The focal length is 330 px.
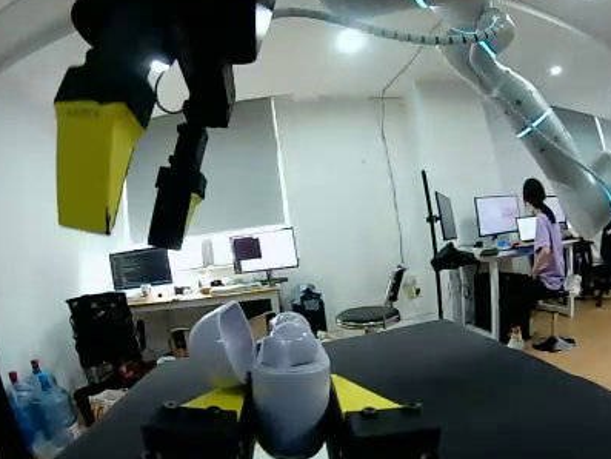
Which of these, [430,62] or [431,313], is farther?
[431,313]

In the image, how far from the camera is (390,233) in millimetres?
3006

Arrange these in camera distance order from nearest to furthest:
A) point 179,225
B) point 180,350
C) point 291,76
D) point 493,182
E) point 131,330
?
point 179,225 → point 180,350 → point 131,330 → point 291,76 → point 493,182

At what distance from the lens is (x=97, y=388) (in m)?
1.58

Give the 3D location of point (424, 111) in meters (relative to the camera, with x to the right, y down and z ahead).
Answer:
(1.176, -1.181, 2.925)

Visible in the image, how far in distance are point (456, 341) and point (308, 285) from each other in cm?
224.8

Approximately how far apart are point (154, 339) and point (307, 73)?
2.73 meters

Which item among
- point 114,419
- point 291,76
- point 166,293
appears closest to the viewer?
point 114,419

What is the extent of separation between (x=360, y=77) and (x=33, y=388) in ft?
11.41

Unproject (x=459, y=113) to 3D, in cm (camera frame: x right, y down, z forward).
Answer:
(159.5, -122.6, 294.8)

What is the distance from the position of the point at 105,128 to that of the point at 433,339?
645mm

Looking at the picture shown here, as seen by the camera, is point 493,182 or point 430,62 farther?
point 493,182

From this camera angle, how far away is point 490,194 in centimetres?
289.6

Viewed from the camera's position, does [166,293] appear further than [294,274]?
No

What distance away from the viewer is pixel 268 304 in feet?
7.84

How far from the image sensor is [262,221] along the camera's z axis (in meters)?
2.93

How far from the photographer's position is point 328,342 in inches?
26.97

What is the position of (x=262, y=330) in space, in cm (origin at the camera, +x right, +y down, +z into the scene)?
(-18.6, 43.8, 135.6)

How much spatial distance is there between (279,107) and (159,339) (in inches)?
97.37

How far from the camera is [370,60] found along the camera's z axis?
251.4 cm

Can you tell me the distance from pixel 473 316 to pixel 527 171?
1722mm

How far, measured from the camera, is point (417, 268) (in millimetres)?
2990

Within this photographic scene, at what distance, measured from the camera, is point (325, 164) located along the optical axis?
302.8cm
